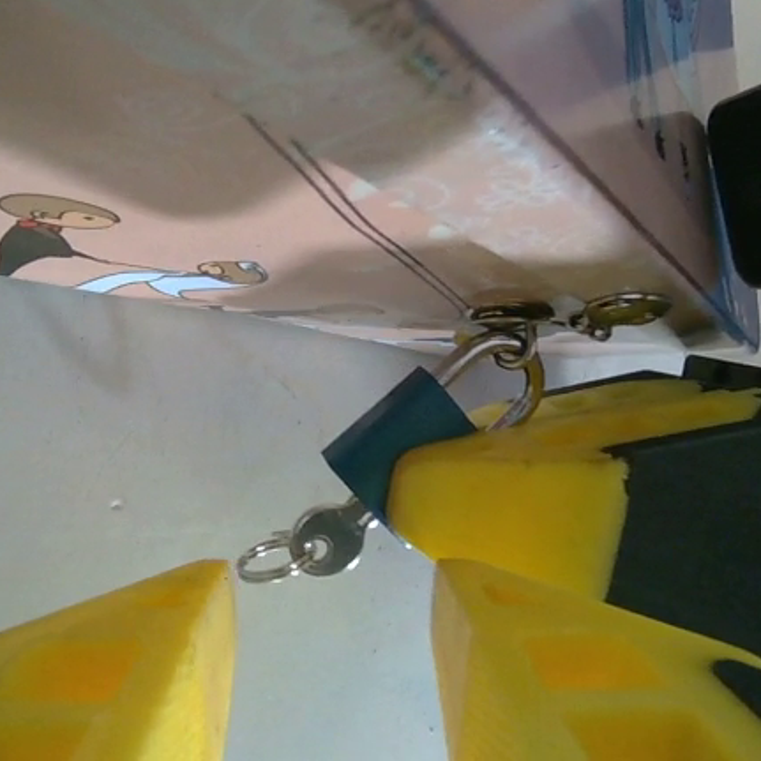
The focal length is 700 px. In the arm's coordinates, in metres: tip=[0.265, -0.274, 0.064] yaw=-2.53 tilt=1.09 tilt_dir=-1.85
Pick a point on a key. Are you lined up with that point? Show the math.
Key: pixel (327, 535)
Spot straight below the gripper: (104, 560)
Gap right in the picture ≈ 0.030 m
Gap up in the picture ≈ 0.002 m
Picture right, in the arm's axes = (cos(yaw), sin(yaw)) = (cos(-2.53), sin(-2.53)) = (-0.819, -0.574)
Picture up, in the arm's axes = (-sin(yaw), cos(yaw)) = (0.574, -0.819)
Move = gap right · picture right + gap up · picture up = 0.030 · (-0.819, -0.574) + 0.002 · (0.574, -0.819) = (-0.023, -0.019) m
New position = tip + move = (0.265, -0.274) + (-0.023, -0.019) = (0.242, -0.293) m
Length of the move = √((-0.023)² + (-0.019)²) = 0.030 m
Lined up (within 0.02 m)? 0.030 ≥ 0.02, so no
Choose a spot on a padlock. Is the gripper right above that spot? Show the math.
Padlock: pixel (399, 435)
Spot straight below the gripper: (104, 560)
Gap right in the picture ≈ 0.033 m
Gap up in the picture ≈ 0.021 m
Picture right, in the arm's axes = (cos(yaw), sin(yaw)) = (cos(-2.53), sin(-2.53)) = (-0.819, -0.574)
Picture up, in the arm's axes = (-sin(yaw), cos(yaw)) = (0.574, -0.819)
Move = gap right · picture right + gap up · picture up = 0.033 · (-0.819, -0.574) + 0.021 · (0.574, -0.819) = (-0.015, -0.036) m
New position = tip + move = (0.265, -0.274) + (-0.015, -0.036) = (0.250, -0.310) m
Length of the move = √((-0.015)² + (-0.036)²) = 0.039 m
Lined up (within 0.02 m)? 0.039 ≥ 0.02, so no
